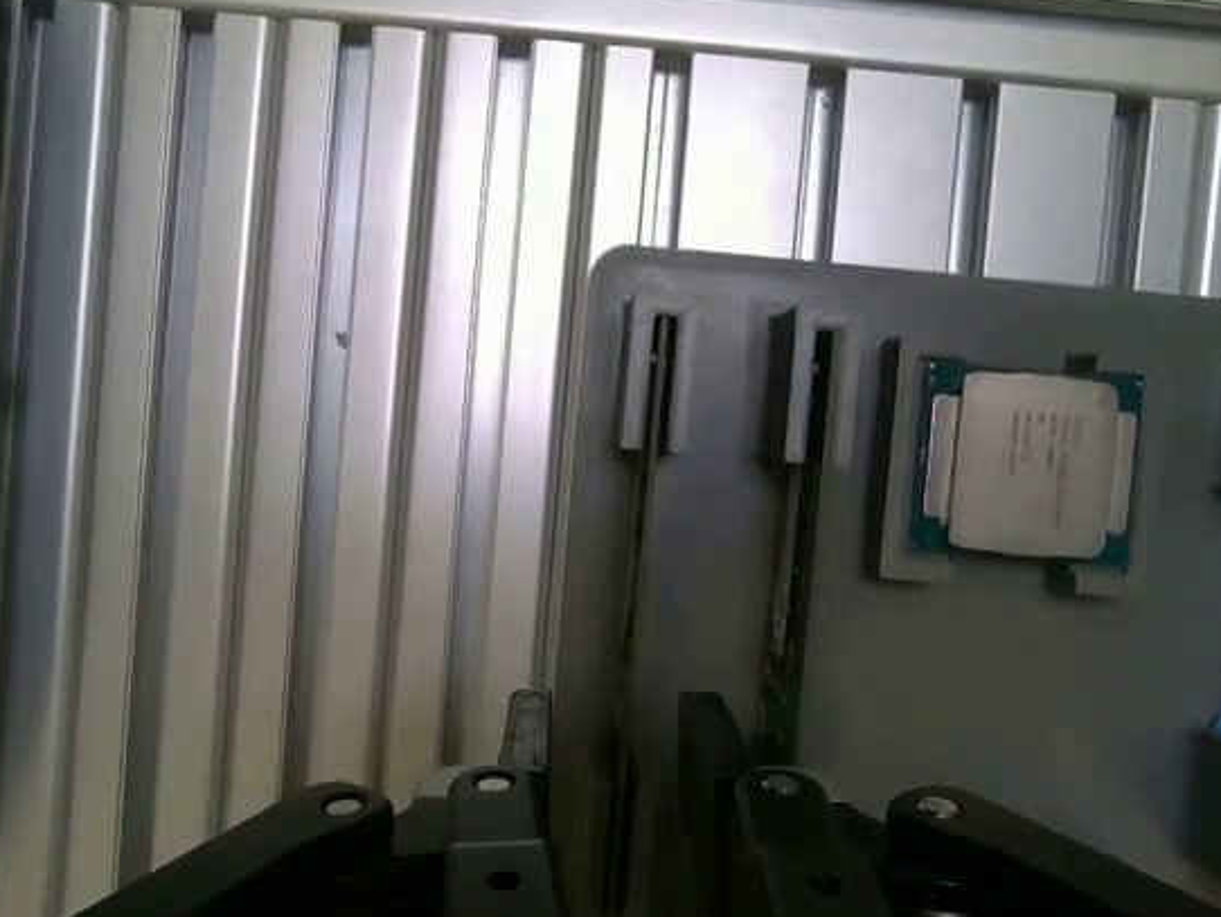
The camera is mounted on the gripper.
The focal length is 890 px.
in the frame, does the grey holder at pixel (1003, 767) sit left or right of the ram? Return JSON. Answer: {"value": "right"}
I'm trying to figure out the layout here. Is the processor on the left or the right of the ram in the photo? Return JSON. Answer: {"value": "right"}
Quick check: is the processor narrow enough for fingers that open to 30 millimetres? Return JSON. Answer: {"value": false}
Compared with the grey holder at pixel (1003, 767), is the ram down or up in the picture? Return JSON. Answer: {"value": "up"}
